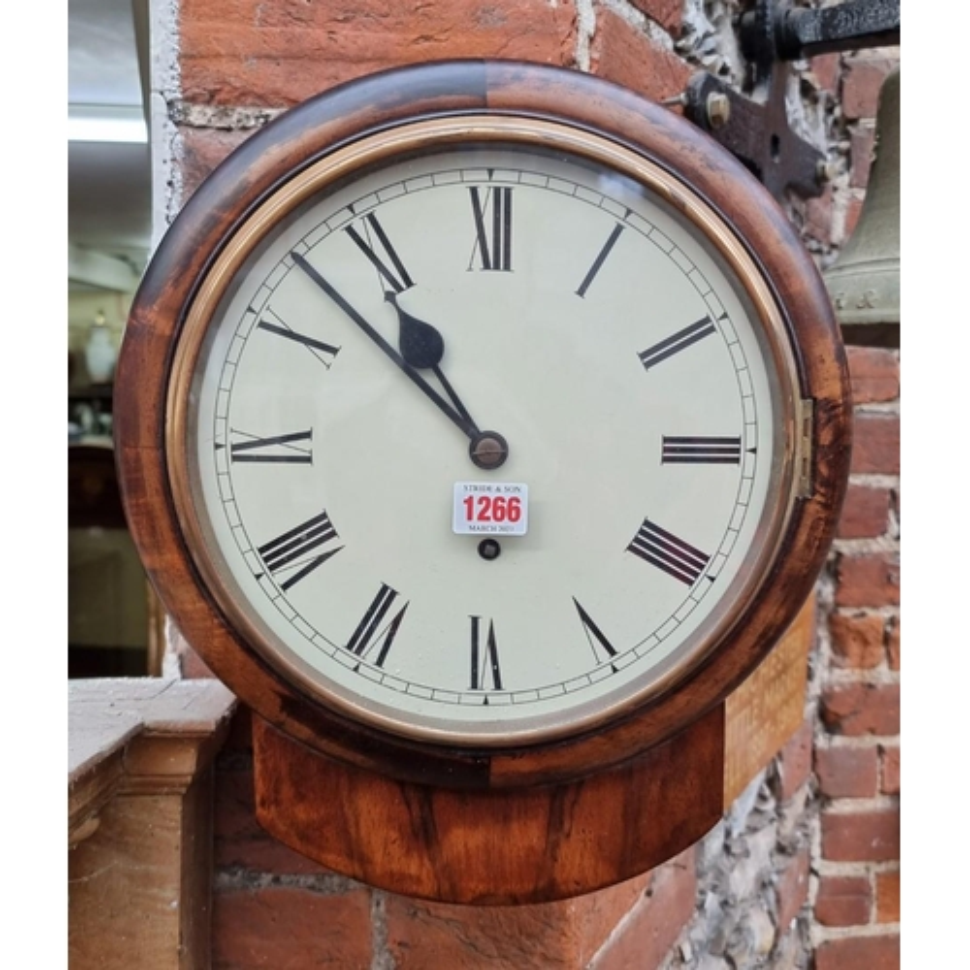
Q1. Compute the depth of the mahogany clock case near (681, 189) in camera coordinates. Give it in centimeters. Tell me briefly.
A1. About 75.4cm from the camera.

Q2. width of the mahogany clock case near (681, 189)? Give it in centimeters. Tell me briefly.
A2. Around 36.9cm, I'd say.

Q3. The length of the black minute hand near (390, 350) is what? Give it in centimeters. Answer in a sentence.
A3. It's about 13.3cm long.

